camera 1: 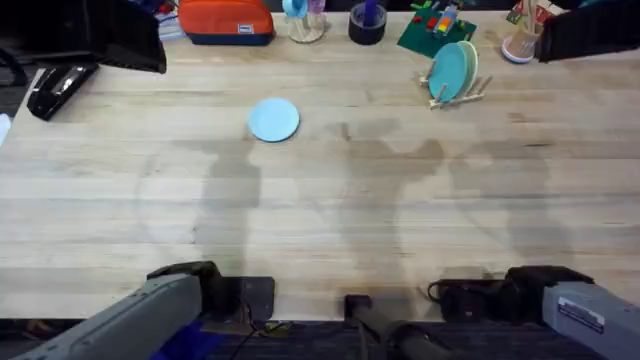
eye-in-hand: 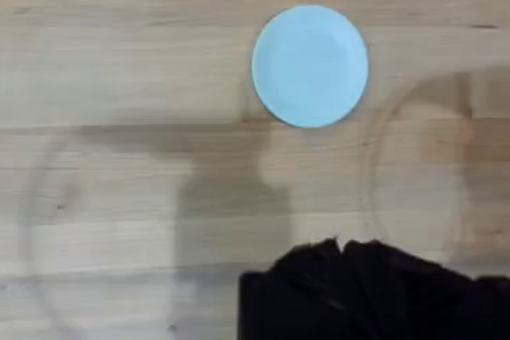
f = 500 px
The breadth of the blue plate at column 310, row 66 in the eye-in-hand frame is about 11.6cm.
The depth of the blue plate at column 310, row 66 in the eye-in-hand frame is 48.0cm.
